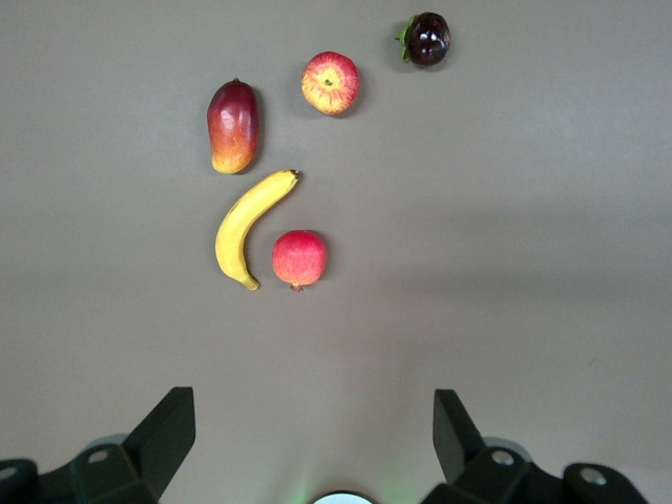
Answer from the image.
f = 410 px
Quick one: the apple at (330, 84) nearer the lens than the point at (210, 172)?
Yep
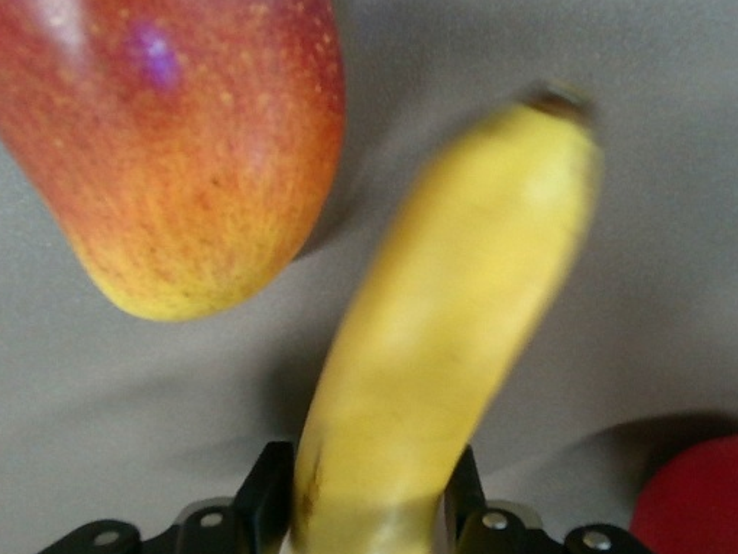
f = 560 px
Quick one: the red-yellow oval fruit at (181, 117) nearer the lens than the yellow banana at (440, 347)?
Yep
